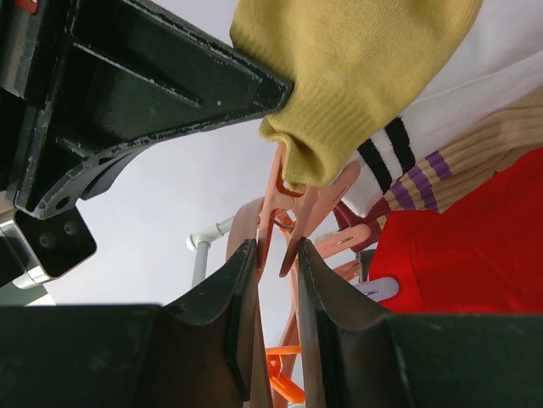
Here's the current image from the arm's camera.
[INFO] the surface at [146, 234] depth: 69 cm
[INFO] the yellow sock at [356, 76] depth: 11 cm
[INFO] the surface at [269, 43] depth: 12 cm
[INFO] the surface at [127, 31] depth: 12 cm
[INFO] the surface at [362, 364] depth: 3 cm
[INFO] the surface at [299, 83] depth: 12 cm
